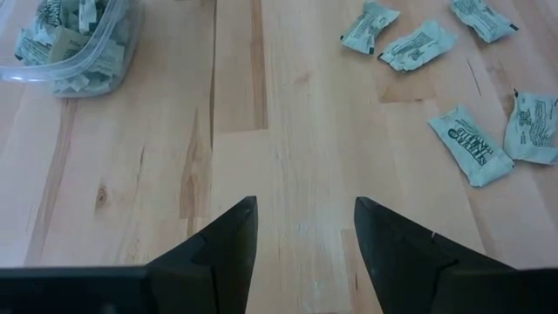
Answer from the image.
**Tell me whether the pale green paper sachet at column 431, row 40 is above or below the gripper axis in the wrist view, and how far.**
Moving 7 cm up aligns it.

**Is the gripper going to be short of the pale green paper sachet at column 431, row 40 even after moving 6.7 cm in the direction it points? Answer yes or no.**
yes

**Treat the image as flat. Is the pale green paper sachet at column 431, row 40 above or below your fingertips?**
In the image, the pale green paper sachet at column 431, row 40 is above the fingertips.

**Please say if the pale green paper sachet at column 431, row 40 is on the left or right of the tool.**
Right.

